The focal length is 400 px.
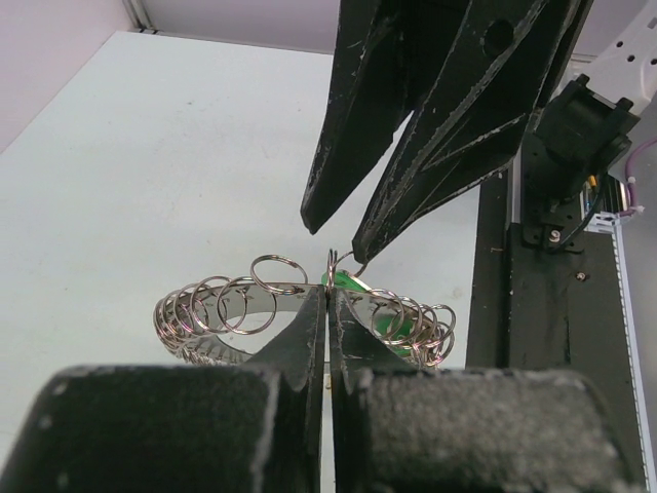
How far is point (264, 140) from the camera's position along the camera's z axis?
1.964ft

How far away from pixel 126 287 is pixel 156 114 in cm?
31.6

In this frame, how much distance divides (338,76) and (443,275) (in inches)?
14.16

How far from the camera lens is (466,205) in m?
0.518

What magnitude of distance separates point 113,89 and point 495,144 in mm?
725

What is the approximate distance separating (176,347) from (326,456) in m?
0.166

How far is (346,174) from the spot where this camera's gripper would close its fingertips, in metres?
0.051

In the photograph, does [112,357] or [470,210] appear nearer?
[112,357]

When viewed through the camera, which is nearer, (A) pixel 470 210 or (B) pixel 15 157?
(A) pixel 470 210

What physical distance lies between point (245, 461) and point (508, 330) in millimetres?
440

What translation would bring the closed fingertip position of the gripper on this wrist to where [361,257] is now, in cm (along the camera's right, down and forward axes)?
(1.3, -1.5, 0.4)

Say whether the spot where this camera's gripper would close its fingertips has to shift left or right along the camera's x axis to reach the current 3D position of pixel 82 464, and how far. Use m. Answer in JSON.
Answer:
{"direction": "left", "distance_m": 0.017}

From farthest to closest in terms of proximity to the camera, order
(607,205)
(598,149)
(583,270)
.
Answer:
(607,205)
(583,270)
(598,149)

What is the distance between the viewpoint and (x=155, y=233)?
1.680ft

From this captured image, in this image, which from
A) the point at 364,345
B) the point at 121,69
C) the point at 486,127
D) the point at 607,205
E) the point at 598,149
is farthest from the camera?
the point at 121,69

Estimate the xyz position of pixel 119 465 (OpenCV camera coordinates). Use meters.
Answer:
(-0.016, 0.016, 0.030)

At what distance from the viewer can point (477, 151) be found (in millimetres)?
157

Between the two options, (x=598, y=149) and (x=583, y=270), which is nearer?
(x=598, y=149)

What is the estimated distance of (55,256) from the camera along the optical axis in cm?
49.8

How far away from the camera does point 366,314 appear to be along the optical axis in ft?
0.638

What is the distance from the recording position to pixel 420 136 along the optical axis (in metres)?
0.130

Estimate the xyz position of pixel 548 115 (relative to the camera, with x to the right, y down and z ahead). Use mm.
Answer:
(233, -144, 427)

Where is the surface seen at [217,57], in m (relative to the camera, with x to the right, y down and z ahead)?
(-0.210, -0.352, 0.728)

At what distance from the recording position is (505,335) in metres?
0.421

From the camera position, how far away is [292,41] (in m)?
0.787

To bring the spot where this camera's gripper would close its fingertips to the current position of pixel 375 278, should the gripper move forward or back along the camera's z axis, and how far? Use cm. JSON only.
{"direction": "forward", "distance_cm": 31.5}

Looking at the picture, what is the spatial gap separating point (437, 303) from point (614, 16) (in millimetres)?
572
